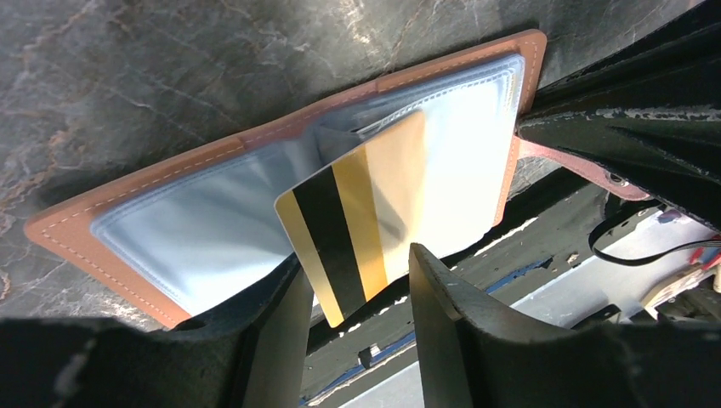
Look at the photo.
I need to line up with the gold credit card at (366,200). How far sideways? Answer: Right by 0.2 cm
